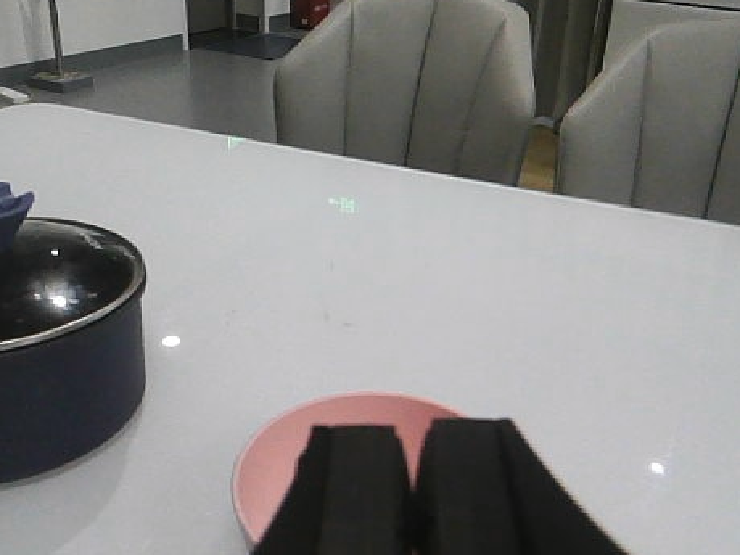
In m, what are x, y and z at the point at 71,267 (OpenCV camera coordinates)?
(-0.177, -0.006, 0.479)

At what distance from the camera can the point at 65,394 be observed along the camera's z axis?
432 mm

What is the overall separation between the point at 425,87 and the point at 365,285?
78.7 centimetres

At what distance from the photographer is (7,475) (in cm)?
43.8

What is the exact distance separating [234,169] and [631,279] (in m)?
0.48

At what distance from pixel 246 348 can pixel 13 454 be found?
182 millimetres

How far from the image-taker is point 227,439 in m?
0.48

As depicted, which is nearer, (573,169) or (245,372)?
(245,372)

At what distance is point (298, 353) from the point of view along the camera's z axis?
57.6cm

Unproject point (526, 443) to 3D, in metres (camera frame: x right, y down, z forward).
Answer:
(0.021, 0.022, 0.106)

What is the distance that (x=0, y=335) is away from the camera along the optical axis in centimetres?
41.0

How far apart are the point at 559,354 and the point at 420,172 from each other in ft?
1.41

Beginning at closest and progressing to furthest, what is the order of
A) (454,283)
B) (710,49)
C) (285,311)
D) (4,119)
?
1. (285,311)
2. (454,283)
3. (4,119)
4. (710,49)

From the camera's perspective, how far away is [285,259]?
2.371 feet

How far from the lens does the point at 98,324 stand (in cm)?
43.3

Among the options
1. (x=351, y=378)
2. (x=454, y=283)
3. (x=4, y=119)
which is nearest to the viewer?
(x=351, y=378)

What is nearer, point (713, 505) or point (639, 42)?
point (713, 505)

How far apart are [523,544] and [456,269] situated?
0.64m

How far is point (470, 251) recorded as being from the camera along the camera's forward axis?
0.76 m

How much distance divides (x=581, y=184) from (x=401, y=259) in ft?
1.86

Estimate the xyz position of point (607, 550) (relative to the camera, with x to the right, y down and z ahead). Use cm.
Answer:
(2.4, 2.8, 8.2)

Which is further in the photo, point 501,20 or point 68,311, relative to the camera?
point 501,20

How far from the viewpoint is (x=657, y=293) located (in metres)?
0.69
